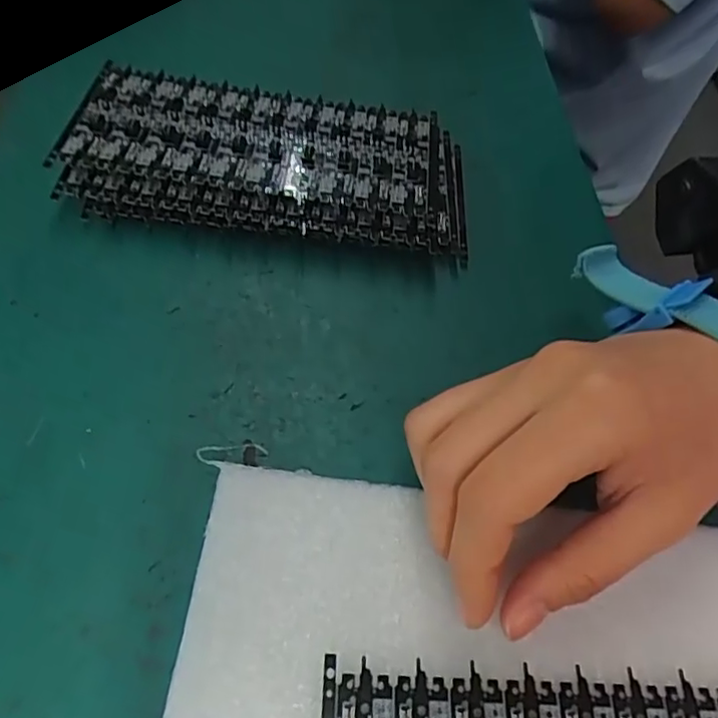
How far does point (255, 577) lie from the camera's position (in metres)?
0.18

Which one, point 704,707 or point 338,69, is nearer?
point 704,707

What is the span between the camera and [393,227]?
262mm

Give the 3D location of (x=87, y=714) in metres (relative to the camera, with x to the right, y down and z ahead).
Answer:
(-0.076, 0.099, 0.166)

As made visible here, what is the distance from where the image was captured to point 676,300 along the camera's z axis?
20.4cm

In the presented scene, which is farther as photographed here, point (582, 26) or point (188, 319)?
point (582, 26)

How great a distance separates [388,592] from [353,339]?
0.338 ft

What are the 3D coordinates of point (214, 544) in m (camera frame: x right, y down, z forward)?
(-0.045, 0.058, 0.187)

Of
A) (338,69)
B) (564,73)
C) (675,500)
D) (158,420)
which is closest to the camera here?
(675,500)

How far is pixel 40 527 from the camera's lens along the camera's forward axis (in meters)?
0.19

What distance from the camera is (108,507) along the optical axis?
199mm

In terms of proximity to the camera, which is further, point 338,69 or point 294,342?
point 338,69

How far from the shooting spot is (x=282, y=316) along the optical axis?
0.25 metres

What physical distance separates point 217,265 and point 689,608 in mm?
219

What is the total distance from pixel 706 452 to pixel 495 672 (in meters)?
0.09

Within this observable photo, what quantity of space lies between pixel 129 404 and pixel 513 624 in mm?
150

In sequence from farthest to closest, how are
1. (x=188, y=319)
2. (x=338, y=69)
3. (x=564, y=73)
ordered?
(x=564, y=73), (x=338, y=69), (x=188, y=319)

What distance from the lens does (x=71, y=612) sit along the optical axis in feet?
0.59

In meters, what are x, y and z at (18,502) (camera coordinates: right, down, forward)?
(-0.111, 0.047, 0.194)

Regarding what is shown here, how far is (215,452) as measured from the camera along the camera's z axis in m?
0.21

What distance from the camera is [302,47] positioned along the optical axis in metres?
0.56

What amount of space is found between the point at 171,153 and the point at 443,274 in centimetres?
13.1

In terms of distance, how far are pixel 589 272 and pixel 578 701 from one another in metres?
0.14
